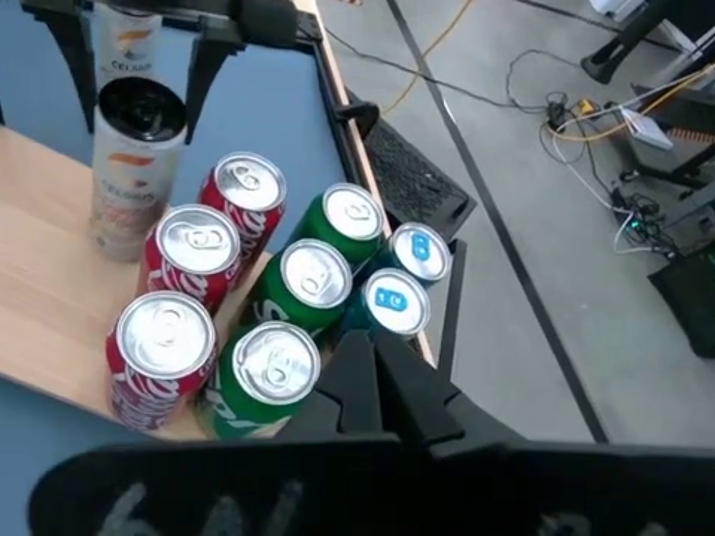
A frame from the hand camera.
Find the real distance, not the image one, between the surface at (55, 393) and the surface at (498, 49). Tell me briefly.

Roughly 331.4 cm in a straight line.

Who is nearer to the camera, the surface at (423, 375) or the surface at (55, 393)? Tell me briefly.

That's the surface at (423, 375).

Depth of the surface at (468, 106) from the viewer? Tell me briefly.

Approximately 258.6 cm.

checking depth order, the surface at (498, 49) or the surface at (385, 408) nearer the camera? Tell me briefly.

Going with the surface at (385, 408).

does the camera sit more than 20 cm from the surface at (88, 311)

Yes.

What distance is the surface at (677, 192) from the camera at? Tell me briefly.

It's about 297.7 cm away.

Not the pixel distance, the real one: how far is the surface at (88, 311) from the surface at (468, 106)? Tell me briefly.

Somewhere around 251.6 cm.

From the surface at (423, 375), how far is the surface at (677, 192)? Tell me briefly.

The distance is about 349.1 cm.

